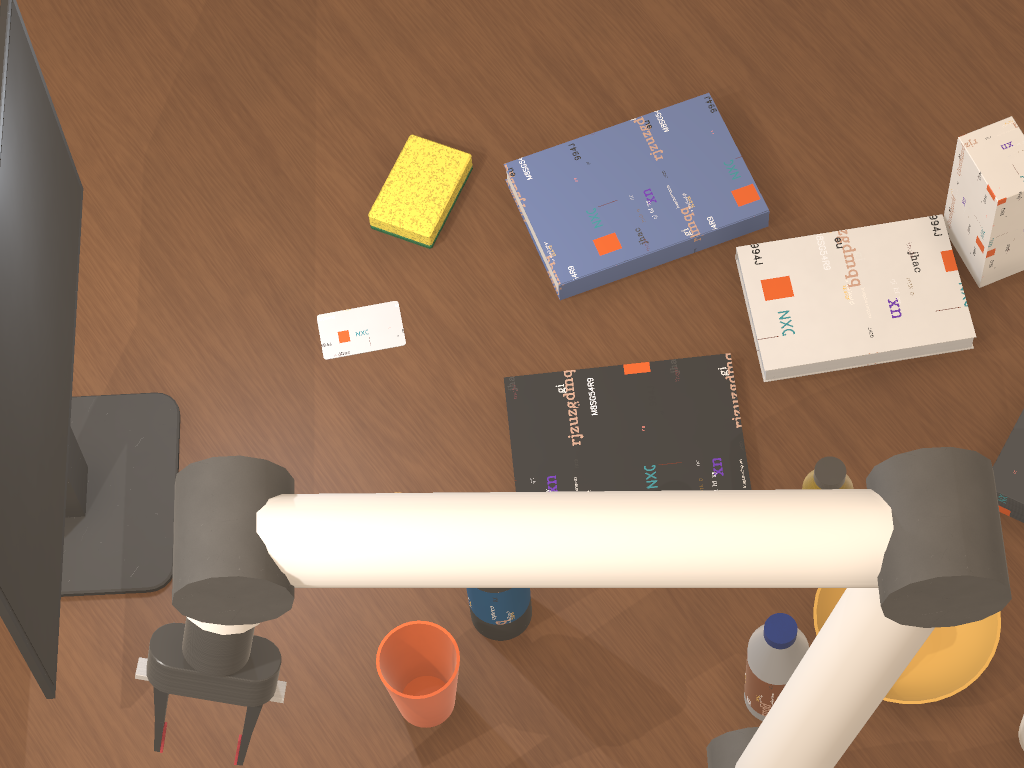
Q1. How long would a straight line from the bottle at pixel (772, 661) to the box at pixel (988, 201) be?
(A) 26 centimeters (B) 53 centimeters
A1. B

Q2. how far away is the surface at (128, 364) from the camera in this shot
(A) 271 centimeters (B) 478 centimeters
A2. A

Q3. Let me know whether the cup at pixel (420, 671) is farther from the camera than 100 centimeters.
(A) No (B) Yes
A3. B

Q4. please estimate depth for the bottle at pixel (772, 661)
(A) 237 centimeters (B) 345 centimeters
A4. A

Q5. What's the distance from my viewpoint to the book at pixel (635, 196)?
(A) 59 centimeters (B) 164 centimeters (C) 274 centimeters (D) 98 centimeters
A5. C

